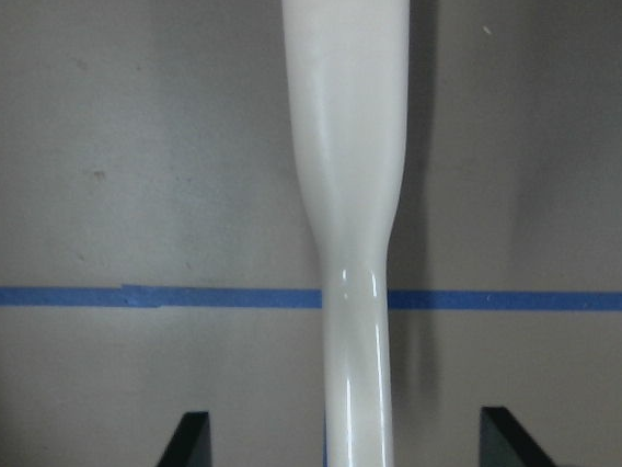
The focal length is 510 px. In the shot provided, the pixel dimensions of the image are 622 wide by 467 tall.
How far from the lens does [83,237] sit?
23.0cm

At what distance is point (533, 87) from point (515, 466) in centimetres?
15.6

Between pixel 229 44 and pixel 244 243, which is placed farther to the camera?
pixel 244 243

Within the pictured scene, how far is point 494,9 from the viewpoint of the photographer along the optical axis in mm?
205

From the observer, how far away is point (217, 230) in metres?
0.230

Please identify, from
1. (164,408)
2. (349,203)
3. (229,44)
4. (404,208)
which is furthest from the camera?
(164,408)

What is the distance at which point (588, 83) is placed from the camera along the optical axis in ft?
0.702

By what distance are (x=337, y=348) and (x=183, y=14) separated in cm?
14.3

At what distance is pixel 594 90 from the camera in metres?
0.215

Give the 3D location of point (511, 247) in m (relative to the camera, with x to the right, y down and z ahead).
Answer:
(0.092, 0.006, 0.235)

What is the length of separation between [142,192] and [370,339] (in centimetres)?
12.1

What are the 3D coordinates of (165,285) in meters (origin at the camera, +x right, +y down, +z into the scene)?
(-0.068, 0.024, 0.238)

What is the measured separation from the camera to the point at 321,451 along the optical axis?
266 millimetres

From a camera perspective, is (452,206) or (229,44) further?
(452,206)

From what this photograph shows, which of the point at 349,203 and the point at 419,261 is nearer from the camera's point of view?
the point at 349,203

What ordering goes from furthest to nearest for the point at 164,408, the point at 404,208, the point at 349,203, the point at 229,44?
the point at 164,408 > the point at 404,208 > the point at 229,44 > the point at 349,203

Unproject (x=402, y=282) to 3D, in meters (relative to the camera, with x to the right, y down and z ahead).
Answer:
(0.043, 0.023, 0.239)

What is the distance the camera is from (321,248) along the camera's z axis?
17.4cm

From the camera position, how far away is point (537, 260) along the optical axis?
23.7 cm

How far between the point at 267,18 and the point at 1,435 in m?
0.247

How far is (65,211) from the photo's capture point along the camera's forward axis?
227 millimetres

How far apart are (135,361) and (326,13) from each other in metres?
0.185

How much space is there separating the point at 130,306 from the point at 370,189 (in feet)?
0.454
